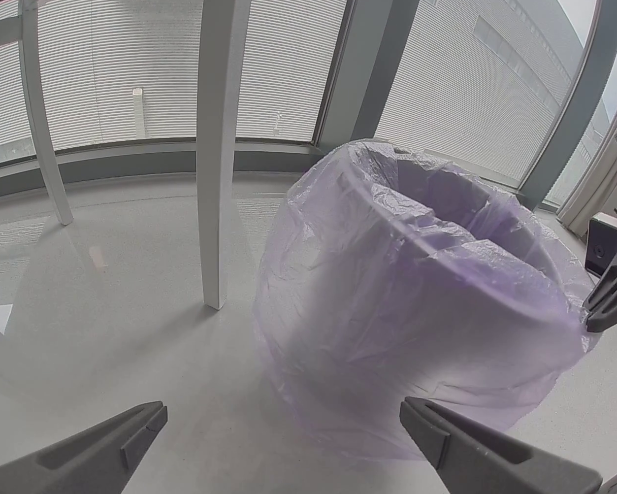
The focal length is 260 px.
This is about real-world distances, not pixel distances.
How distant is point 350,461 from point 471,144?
1.195 meters

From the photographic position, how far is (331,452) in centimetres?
23.2

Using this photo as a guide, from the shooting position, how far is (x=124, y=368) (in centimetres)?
23.3

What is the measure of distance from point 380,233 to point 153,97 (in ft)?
2.088

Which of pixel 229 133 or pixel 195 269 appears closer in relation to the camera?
pixel 229 133

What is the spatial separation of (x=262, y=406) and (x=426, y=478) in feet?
0.753

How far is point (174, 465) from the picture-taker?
0.580 feet

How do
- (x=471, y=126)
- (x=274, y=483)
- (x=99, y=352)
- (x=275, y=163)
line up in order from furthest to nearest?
(x=471, y=126), (x=275, y=163), (x=99, y=352), (x=274, y=483)

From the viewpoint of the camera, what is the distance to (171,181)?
550mm

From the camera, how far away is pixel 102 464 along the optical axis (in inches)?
1.56

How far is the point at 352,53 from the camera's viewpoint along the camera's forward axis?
0.533m

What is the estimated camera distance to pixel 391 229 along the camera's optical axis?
130 mm

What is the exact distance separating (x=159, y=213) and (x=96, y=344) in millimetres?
291

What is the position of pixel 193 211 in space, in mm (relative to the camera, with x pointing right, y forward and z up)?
(-232, 489, 77)

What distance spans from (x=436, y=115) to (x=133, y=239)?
98.4 centimetres

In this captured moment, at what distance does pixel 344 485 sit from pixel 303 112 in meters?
0.778

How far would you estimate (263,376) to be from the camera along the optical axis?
279mm

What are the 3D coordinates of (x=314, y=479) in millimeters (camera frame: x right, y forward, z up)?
(14, 205, -244)

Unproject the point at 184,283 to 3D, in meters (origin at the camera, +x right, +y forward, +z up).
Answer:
(-0.184, 0.350, -0.052)

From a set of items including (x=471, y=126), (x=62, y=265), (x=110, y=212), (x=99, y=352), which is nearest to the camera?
(x=99, y=352)

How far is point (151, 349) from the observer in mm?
261

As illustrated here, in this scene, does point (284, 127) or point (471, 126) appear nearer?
point (284, 127)

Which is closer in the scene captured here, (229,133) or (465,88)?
(229,133)
